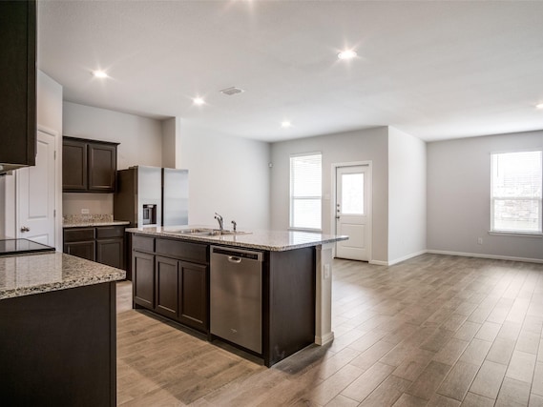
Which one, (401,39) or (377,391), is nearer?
(377,391)

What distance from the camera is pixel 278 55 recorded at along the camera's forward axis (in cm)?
338

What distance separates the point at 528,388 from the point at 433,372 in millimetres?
566

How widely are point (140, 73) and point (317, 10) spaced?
224cm

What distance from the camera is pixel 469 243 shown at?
761 centimetres

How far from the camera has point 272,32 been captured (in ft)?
9.57

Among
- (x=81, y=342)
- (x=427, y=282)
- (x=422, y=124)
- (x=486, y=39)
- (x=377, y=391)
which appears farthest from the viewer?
(x=422, y=124)

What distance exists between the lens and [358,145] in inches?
275

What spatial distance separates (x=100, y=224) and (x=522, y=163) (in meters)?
7.95

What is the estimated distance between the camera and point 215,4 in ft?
8.20

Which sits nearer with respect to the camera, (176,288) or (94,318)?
(94,318)

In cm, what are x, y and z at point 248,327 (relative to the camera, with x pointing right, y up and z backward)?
(-18, -97, -266)

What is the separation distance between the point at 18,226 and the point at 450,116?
6404 millimetres

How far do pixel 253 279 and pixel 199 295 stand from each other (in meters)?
0.71

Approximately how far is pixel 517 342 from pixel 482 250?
505cm

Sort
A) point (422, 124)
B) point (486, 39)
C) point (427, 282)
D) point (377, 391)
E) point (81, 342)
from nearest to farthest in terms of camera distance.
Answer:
1. point (81, 342)
2. point (377, 391)
3. point (486, 39)
4. point (427, 282)
5. point (422, 124)

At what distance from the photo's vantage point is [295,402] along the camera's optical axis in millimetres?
2080

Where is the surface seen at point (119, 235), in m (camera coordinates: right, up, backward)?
(-2.29, -0.49, -5.10)

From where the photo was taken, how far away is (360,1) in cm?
248

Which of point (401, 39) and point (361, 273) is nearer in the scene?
point (401, 39)

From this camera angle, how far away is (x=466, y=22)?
2760mm

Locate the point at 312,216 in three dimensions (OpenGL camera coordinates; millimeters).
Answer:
(935, -305, -7790)

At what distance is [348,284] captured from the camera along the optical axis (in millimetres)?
5066
